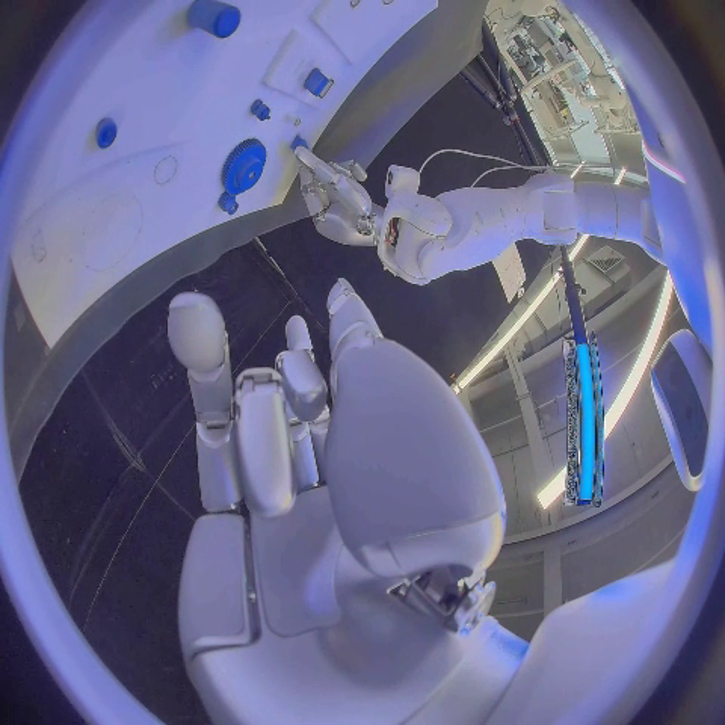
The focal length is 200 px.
Please estimate how far pixel (467, 354) lies from pixel (452, 323). Report lengths in inches. Roughly is fine. Format: JSON
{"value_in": 8}

Where along the depth axis is pixel (452, 323), counting from the camera, in inches? Roughly is fine. Format: JSON
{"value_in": 44}

Depth of pixel (249, 299) from the viewer, in inches? Roughly is fine. Format: JSON
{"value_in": 32}

Tell me the distance from the viewpoint to pixel (307, 138). Report lengths in inches. Roughly is fine. Format: JSON
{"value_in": 9}

Give me the depth of pixel (520, 378). Report lengths in inches. Roughly is fine. Format: JSON
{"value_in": 84}

Give me the range from the camera to pixel (322, 148). Report lengths in inches. Roughly is fine. Format: JSON
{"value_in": 12}

Give me the range from the camera to pixel (467, 354). Report lengths in inches. Roughly is fine. Format: JSON
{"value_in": 47}

Could you work out the distance between pixel (249, 299) and pixel (307, 138), in inches? Roughly is fine. Format: JSON
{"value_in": 27}

